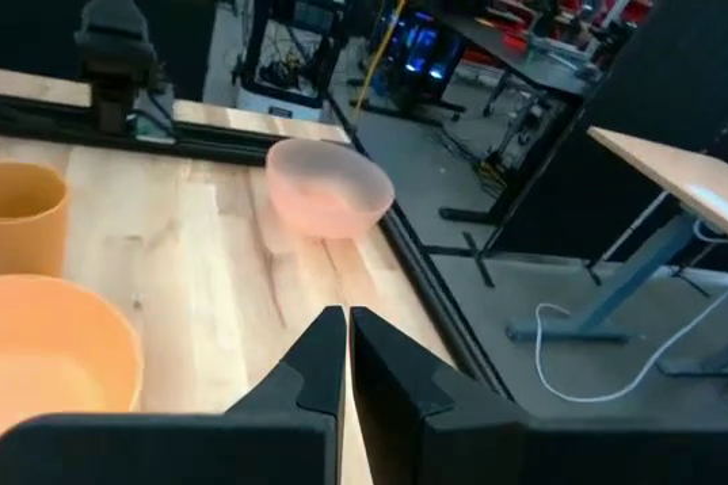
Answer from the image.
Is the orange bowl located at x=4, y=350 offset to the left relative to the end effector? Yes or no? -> yes
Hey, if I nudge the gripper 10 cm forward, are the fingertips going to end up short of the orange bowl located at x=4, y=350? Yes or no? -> yes
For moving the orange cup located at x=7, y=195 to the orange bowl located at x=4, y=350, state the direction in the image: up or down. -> down
